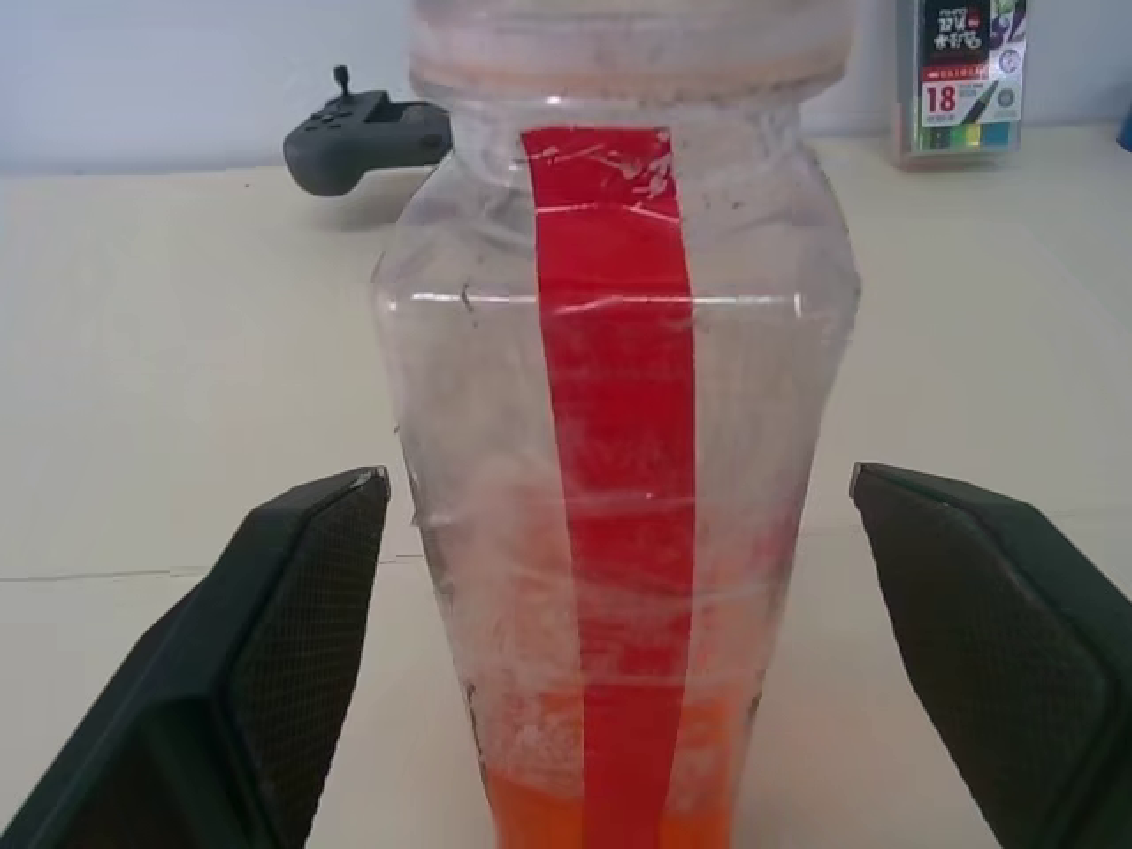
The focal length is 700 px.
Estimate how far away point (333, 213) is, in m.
0.395
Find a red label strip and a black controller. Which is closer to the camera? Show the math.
Red label strip: at (614, 296), depth ≈ 6.9 cm
Black controller: at (363, 131), depth ≈ 34.8 cm
Compare the depths: 6.9 < 34.8
Closer to the camera: red label strip
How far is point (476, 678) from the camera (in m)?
0.085
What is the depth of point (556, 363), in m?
0.062
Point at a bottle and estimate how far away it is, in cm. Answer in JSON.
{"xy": [588, 496], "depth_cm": 6.7}
